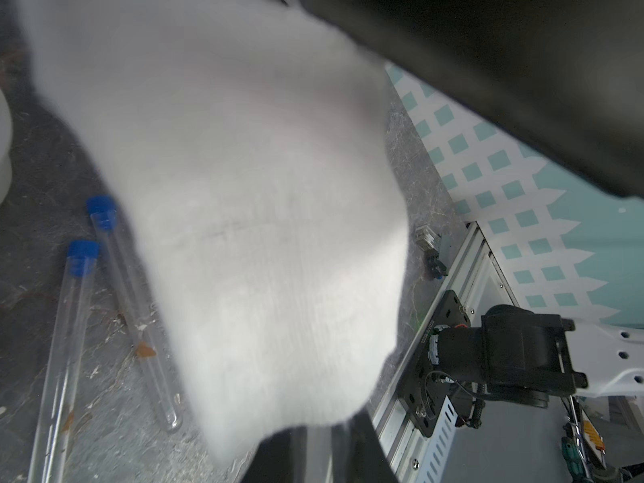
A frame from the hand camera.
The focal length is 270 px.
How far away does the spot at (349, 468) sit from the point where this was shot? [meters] 0.062 m.
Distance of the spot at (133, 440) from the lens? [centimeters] It's roughly 17.4 cm from the lens.
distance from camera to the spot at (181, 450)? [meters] Estimated at 0.188 m.
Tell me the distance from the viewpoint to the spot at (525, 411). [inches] Maybe 20.2 in.
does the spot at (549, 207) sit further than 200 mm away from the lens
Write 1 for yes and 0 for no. 1
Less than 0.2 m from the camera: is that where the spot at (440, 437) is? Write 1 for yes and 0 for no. 0
